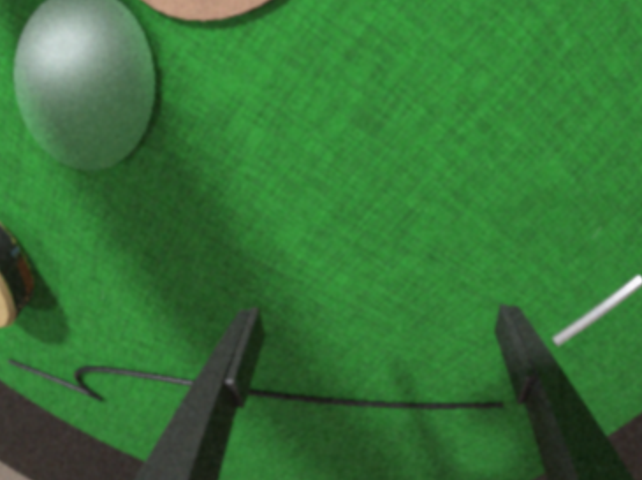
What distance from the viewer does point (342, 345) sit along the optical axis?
252 mm

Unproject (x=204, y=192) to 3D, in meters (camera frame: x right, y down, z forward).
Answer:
(-0.059, -0.024, 0.198)

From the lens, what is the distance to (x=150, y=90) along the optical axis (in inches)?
6.57

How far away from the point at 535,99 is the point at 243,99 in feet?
0.437

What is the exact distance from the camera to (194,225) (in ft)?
0.689

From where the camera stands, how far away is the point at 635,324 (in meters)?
0.231

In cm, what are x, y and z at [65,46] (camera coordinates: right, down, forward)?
(-12.9, -9.2, 15.5)

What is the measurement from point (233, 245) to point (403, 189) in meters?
0.095

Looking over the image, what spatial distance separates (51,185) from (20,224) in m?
0.052

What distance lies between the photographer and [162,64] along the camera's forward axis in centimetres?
16.4

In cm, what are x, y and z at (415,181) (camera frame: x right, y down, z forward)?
(4.5, -2.8, 18.6)

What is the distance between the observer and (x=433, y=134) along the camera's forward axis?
6.79 inches

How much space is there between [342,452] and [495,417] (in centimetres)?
14.2

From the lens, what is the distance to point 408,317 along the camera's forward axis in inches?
9.23

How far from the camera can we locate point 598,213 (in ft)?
0.608

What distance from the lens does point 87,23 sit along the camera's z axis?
0.490ft
